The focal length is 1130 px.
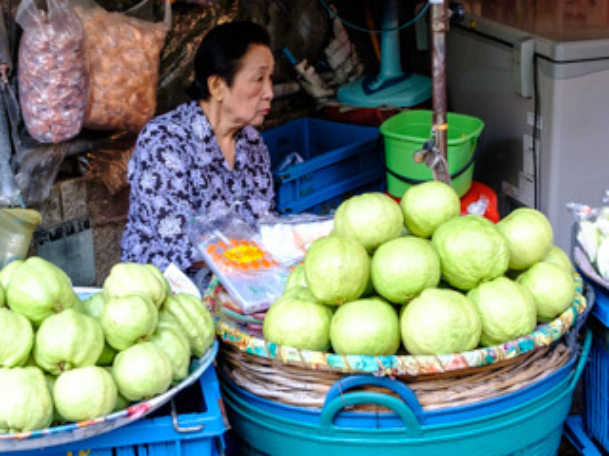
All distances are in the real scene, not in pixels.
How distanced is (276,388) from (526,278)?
659 mm

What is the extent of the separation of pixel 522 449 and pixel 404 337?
1.39 feet

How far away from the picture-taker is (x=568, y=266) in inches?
111

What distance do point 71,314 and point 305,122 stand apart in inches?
114

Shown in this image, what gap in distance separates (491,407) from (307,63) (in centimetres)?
323

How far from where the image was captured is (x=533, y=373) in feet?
8.68

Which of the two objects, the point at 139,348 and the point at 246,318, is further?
the point at 246,318

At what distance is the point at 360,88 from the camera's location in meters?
5.13

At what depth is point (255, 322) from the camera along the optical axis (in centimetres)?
285

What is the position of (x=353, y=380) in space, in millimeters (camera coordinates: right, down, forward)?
(107, 336, 2492)

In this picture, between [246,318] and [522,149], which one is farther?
[522,149]

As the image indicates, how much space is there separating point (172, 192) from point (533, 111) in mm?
1840

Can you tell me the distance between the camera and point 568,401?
9.38 feet

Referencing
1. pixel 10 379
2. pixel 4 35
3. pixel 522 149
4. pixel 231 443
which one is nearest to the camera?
pixel 10 379

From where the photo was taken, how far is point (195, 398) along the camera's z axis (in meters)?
2.67

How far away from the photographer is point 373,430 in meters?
2.55

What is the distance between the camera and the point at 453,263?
2655mm

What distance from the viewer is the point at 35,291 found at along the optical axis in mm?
2504

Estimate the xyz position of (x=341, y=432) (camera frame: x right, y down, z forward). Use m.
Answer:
(0.08, 0.46, 2.57)

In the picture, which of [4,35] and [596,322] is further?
[4,35]

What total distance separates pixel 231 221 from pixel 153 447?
0.97 metres

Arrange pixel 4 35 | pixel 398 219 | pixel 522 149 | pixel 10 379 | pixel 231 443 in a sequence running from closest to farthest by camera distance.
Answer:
pixel 10 379 < pixel 398 219 < pixel 231 443 < pixel 4 35 < pixel 522 149

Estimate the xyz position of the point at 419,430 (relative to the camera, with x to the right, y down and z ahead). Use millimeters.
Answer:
(258, 454, 2544)
